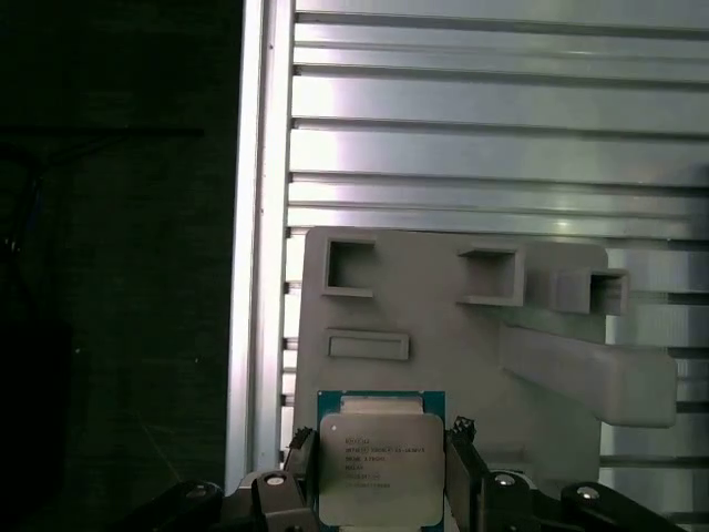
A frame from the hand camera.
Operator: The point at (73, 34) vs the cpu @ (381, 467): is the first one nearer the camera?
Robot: No
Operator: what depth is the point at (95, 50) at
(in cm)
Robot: Roughly 116.7 cm.
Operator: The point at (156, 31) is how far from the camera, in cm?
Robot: It's 117.1 cm away.
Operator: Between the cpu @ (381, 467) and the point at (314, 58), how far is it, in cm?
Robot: 28.6 cm or so.
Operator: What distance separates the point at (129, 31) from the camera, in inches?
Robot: The point at (129, 31) sits about 46.1 in away.
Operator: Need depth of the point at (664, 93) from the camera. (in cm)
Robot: 32.5 cm, roughly.
